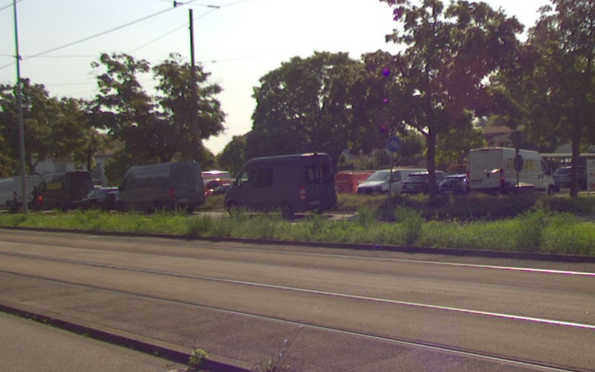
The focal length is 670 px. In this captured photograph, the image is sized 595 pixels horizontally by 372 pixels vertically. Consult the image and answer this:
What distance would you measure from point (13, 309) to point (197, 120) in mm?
31064

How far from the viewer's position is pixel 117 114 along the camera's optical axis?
141 feet

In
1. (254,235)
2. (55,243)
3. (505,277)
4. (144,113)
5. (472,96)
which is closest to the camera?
(505,277)

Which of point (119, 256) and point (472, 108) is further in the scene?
point (472, 108)

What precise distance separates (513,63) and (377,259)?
14.8 m

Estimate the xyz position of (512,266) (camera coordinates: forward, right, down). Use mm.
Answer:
(10919, 3584, 1306)

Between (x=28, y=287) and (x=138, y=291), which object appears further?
(x=28, y=287)

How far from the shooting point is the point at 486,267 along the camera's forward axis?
35.7ft

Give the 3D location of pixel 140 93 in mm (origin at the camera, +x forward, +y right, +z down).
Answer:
(43126, -9583, -5574)

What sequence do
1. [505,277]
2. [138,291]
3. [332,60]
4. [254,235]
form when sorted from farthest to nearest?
[332,60]
[254,235]
[138,291]
[505,277]

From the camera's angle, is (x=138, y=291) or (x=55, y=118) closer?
(x=138, y=291)

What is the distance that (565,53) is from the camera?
27.5 metres

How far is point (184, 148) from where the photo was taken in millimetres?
40741

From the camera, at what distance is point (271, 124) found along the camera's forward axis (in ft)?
213

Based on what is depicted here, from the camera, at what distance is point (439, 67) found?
25984mm

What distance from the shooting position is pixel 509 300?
320 inches

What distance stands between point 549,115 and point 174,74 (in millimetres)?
21997

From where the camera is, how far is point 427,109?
26552mm

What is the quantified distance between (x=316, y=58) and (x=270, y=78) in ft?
16.2

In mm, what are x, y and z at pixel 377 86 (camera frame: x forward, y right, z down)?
(30572, 3698, -4439)

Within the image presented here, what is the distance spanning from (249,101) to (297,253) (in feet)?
181

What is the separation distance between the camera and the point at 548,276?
9761 mm

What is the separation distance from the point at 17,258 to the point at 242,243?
5.88m
